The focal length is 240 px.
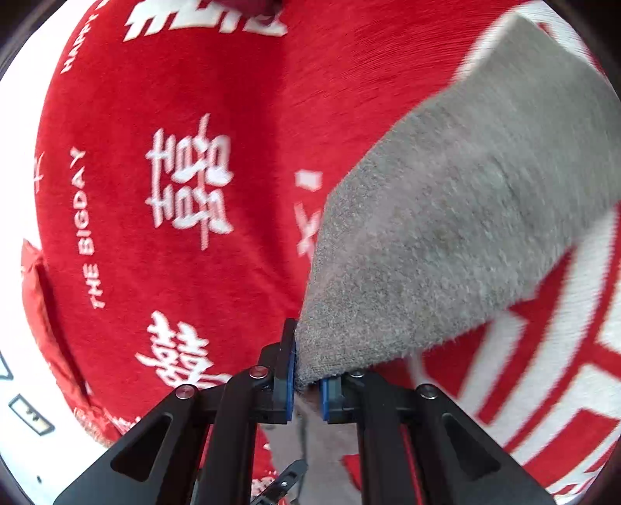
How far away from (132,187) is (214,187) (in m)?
0.157

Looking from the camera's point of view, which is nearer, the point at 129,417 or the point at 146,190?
the point at 146,190

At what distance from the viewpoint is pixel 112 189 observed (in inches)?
11.82

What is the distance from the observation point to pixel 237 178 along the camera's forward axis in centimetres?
31.1

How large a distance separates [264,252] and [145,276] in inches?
8.81

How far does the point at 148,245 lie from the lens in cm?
33.6

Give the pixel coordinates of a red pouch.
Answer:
[43,303]

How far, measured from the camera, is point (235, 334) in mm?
405

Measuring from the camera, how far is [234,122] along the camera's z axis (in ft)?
0.941

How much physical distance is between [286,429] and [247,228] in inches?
13.97

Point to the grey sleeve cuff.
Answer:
(427, 253)

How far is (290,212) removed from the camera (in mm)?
309

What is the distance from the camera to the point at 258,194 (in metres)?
0.321

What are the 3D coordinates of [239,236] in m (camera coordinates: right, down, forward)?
(-0.101, -0.047, 0.345)

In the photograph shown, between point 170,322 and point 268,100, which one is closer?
point 268,100

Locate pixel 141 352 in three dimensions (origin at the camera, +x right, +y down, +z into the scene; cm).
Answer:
(-35.5, 18.0, 40.1)

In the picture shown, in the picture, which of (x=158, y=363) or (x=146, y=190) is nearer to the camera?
(x=146, y=190)

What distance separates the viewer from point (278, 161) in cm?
30.9

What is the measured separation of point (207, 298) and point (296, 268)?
0.164 metres
